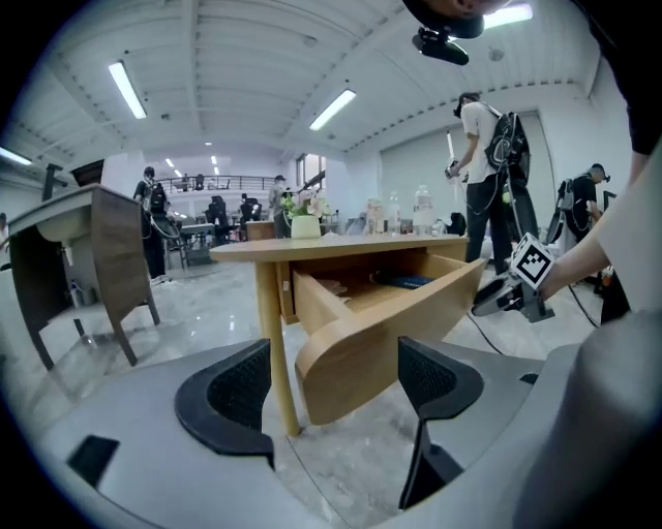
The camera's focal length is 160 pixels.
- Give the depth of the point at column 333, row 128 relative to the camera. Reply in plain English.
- 9.6 feet from the camera.
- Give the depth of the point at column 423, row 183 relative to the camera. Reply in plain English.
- 9.2 feet from the camera.
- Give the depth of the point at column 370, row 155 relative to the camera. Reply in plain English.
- 11.5 feet from the camera.
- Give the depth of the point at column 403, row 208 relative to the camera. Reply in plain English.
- 10.7 feet from the camera.
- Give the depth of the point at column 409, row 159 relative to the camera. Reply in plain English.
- 9.6 feet from the camera.
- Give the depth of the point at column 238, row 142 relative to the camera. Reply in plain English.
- 9.0 feet from the camera.
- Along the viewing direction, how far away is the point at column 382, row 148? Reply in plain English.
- Looks like 10.6 feet.
